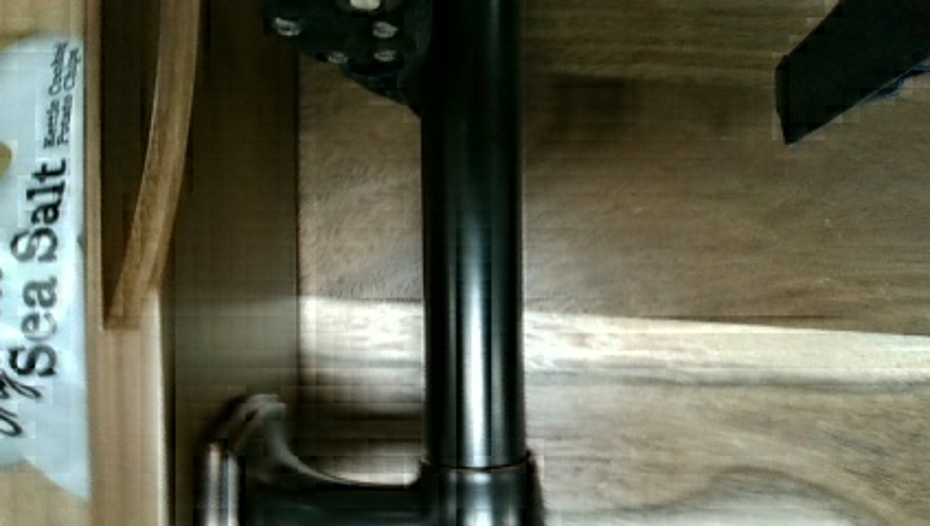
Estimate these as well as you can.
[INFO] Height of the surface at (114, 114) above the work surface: 102 millimetres
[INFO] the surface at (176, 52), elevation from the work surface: 92 millimetres
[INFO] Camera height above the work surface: 205 millimetres
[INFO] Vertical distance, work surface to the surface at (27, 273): 73 millimetres
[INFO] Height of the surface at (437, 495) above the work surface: 77 millimetres
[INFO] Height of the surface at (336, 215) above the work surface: 0 millimetres
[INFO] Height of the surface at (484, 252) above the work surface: 77 millimetres
